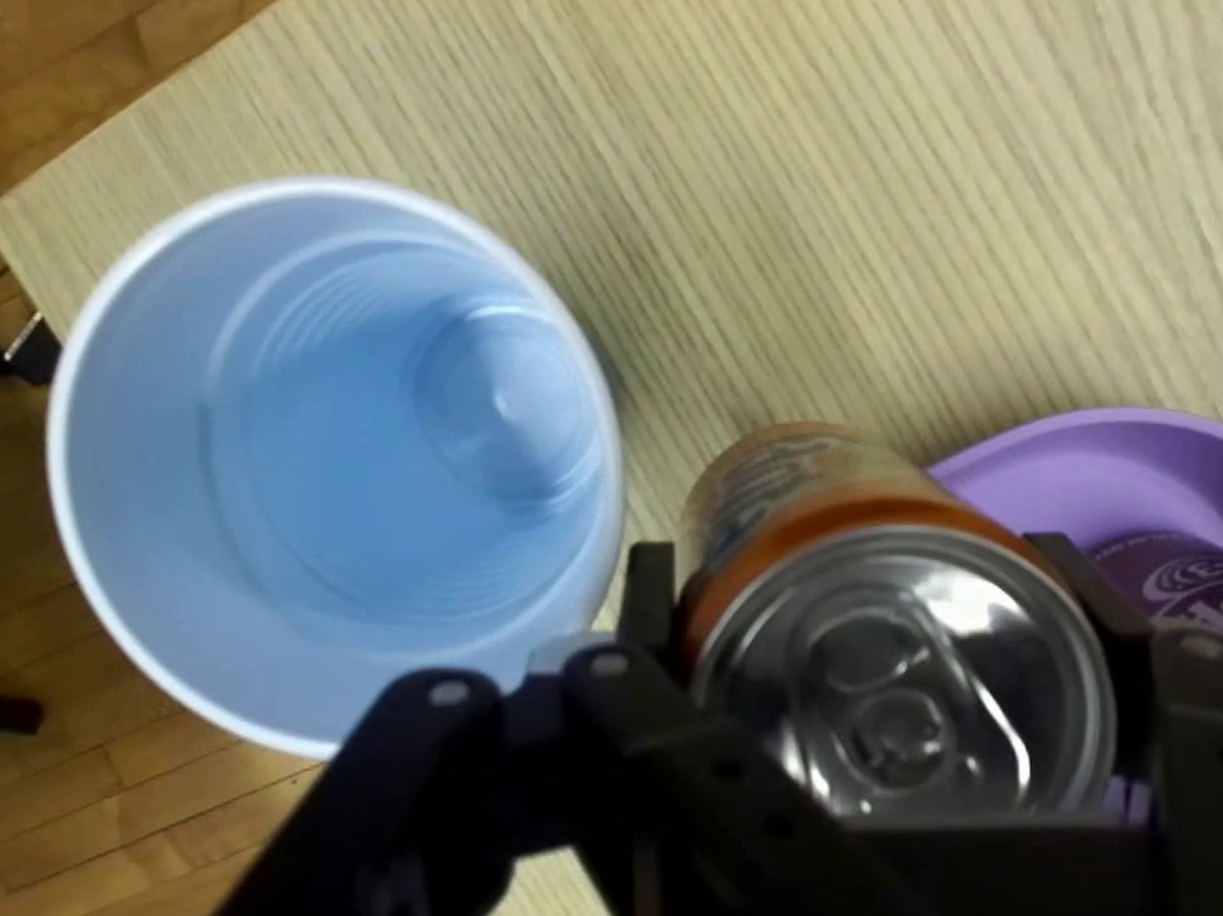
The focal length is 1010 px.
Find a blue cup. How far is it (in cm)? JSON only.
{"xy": [335, 455], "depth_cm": 22.8}
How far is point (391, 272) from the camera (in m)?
0.209
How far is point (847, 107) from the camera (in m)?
0.250
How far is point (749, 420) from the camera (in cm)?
26.8
